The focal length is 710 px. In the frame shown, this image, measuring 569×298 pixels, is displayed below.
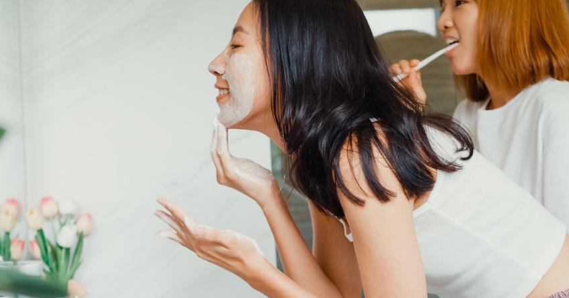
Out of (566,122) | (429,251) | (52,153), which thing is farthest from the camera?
(52,153)

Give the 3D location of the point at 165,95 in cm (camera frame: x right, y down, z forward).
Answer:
(-26, -12, 155)

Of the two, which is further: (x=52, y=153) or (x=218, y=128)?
(x=52, y=153)

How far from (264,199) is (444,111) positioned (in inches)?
35.1

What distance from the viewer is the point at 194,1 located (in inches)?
61.5

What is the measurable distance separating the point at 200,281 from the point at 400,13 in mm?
825

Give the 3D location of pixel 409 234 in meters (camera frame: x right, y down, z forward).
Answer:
(0.14, 0.10, 0.80)

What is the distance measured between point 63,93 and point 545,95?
3.21 ft

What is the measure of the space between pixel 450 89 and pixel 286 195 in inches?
19.7

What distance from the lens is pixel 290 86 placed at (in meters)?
0.94

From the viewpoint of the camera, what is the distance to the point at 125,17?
5.08 feet

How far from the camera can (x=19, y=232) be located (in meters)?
1.30

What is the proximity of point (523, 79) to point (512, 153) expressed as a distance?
14 centimetres

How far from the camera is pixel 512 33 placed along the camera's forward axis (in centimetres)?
133

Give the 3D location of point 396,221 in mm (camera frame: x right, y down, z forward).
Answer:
(124, 81, 791)

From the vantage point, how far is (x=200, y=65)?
1.56 meters

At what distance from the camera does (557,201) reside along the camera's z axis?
48.9 inches

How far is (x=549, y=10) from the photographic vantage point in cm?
134

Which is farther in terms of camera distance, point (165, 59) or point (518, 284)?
point (165, 59)

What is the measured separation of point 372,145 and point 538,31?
67 cm

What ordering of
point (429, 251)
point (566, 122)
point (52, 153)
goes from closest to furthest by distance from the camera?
1. point (429, 251)
2. point (566, 122)
3. point (52, 153)

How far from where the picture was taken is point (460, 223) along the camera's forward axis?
877mm

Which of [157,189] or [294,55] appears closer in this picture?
[294,55]
